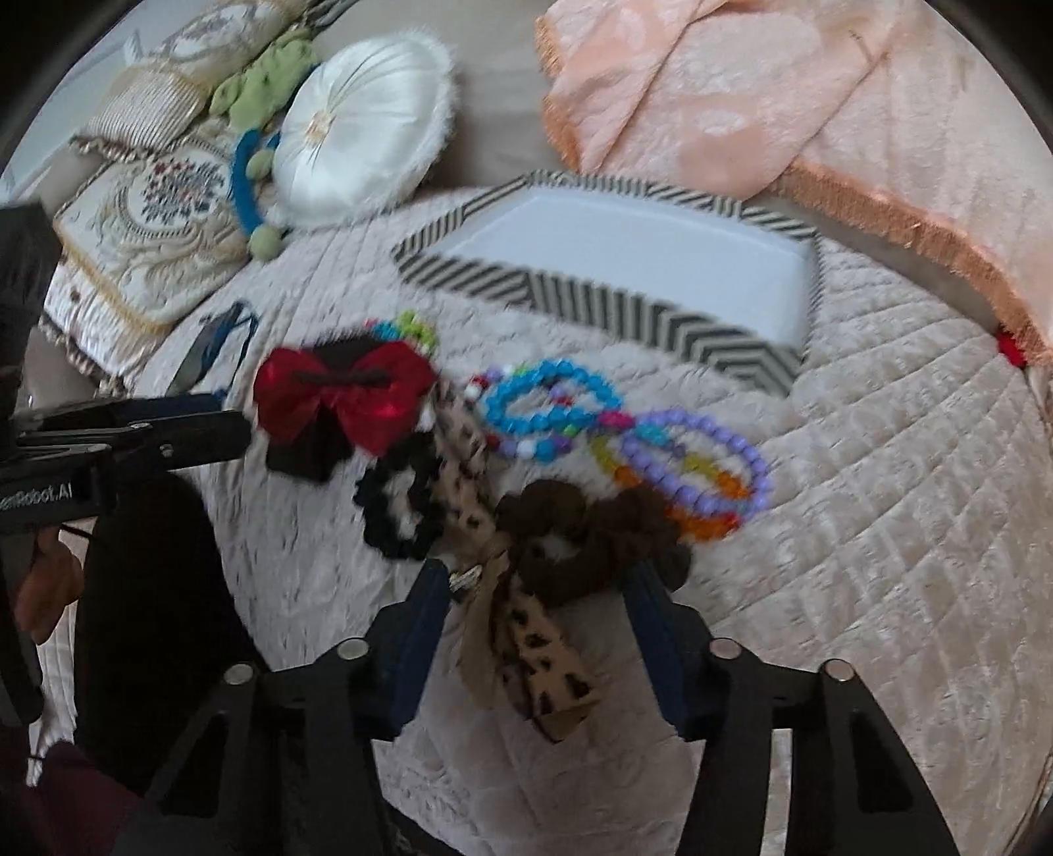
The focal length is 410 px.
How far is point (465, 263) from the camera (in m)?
0.265
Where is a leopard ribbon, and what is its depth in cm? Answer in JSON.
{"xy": [510, 643], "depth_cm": 11.6}
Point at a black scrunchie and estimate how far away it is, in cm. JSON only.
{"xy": [414, 453], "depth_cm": 19.2}
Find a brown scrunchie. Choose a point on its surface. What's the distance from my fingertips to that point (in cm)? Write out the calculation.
Where the fingertips would meet: pixel (533, 578), depth ≈ 12.9 cm
Brown scrunchie: pixel (616, 533), depth ≈ 14.0 cm
Forward = object depth − fingertip depth = 14.0 − 12.9 = 1.1 cm
Right of the fingertips ≈ 2.9 cm
Down from the fingertips ≈ -1.3 cm
Straight-line distance = √(forward² + right² + down²) = √(1.1² + 2.9² + (-1.3)²) = 3.4 cm
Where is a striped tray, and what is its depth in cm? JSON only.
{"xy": [703, 278], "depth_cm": 27.4}
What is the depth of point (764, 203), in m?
0.338
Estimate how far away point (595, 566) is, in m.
0.136
